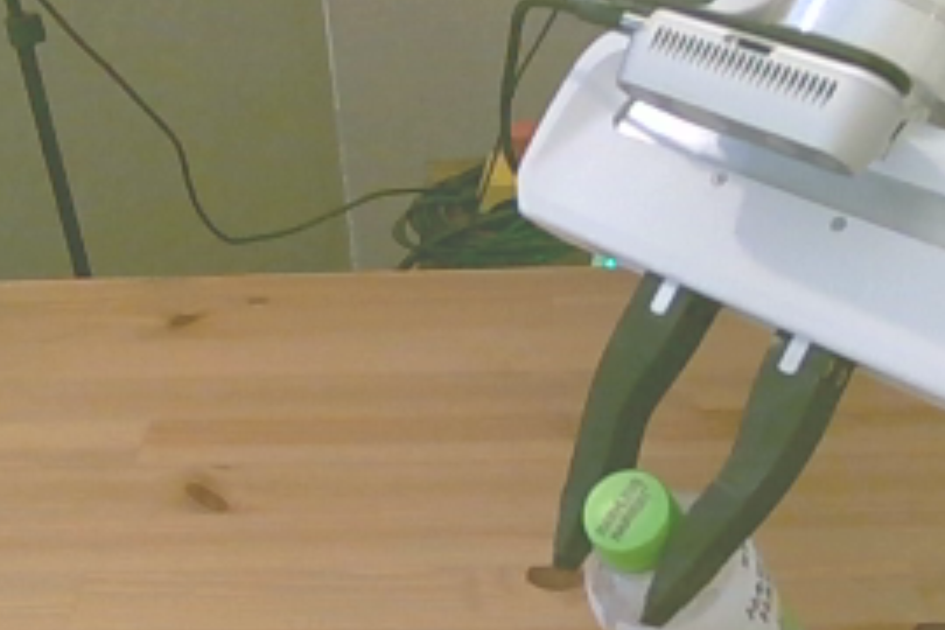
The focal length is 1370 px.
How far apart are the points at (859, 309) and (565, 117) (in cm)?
13.2
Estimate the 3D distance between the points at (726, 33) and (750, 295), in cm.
8.5
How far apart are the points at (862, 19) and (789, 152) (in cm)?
4.9
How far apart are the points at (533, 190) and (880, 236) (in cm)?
12.7
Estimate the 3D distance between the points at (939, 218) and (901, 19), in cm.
5.9
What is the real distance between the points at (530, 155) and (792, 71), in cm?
10.2
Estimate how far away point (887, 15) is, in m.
0.395
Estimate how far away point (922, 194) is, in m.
0.402
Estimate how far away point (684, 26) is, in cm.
44.9
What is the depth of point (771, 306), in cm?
41.8
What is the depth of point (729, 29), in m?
0.431
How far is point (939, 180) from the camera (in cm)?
39.8
